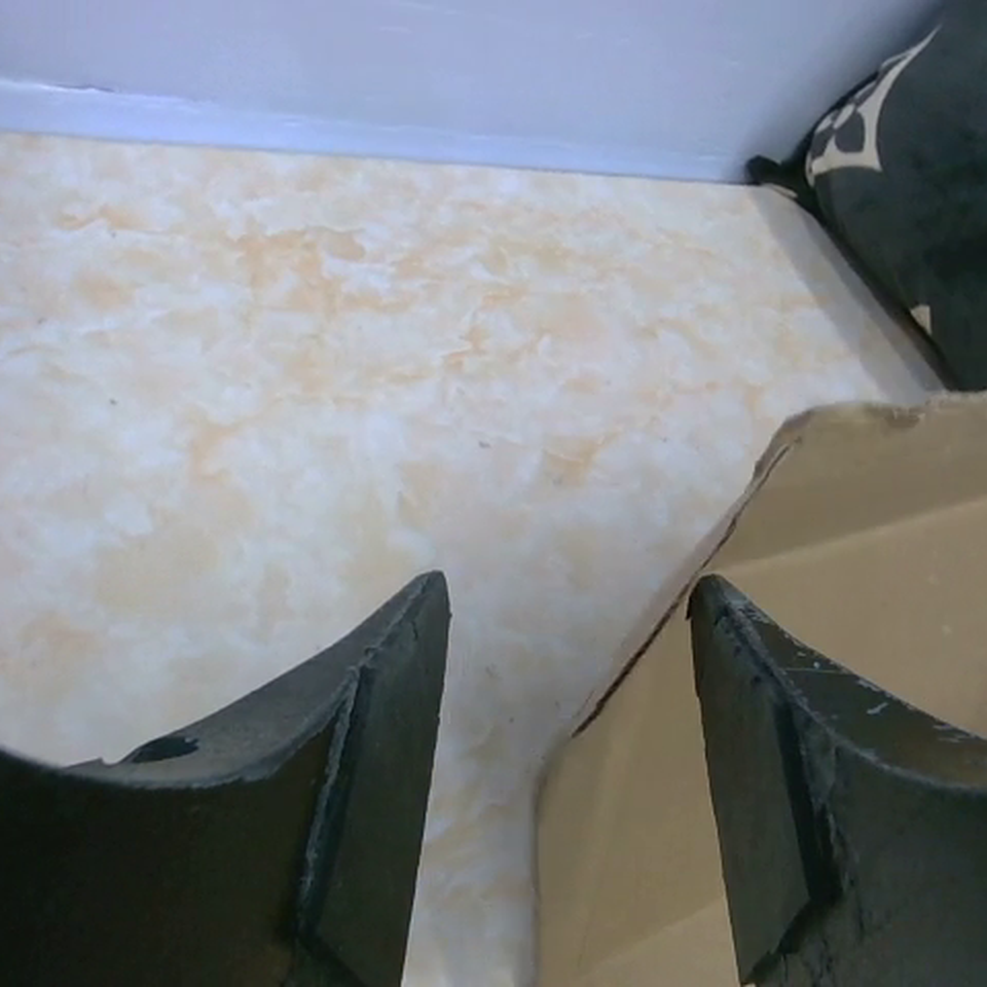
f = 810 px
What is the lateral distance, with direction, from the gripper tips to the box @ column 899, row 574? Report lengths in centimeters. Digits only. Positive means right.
10.0

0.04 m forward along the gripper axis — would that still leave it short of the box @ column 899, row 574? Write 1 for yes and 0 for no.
1

